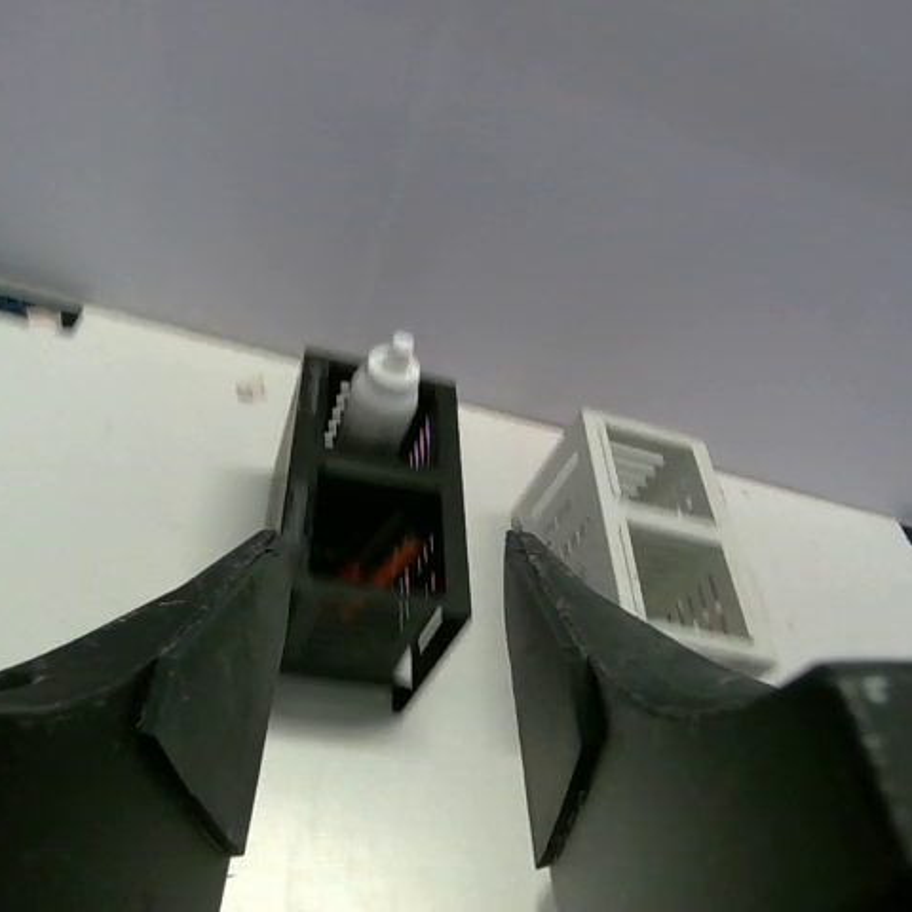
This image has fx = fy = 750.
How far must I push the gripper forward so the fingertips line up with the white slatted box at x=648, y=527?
7.8 inches
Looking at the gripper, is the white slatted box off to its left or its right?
Right
